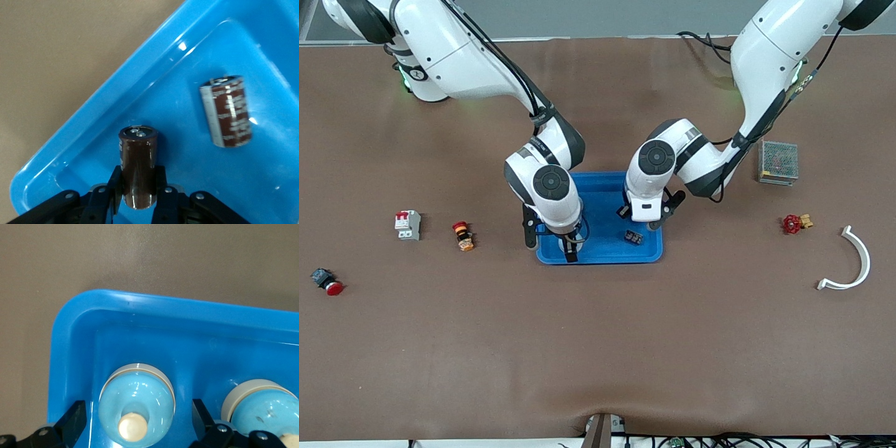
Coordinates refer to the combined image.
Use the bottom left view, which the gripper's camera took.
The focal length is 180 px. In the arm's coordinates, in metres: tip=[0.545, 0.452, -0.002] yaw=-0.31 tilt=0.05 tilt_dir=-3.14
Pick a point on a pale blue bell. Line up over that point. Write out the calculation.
Pale blue bell: at (136, 403)
Spot straight below the gripper: (138, 402)
Gap right in the image ≈ 0.004 m
Gap up in the image ≈ 0.020 m
Image right, in the arm's axes = (cos(yaw), sin(yaw)) = (cos(-0.31), sin(-0.31)) = (0.952, -0.305)
Image up, in the arm's axes = (-sin(yaw), cos(yaw)) = (0.305, 0.952)
Move = gap right × image right + gap up × image up = 0.004 × (0.952, -0.305) + 0.020 × (0.305, 0.952) = (0.010, 0.018) m
Target = tip + move = (0.545, 0.452) + (0.010, 0.018) = (0.555, 0.470) m
Distance to move = √(0.010² + 0.018²) = 0.021 m
Lined up already (within 0.02 m)? 0.021 ≥ 0.02, so no
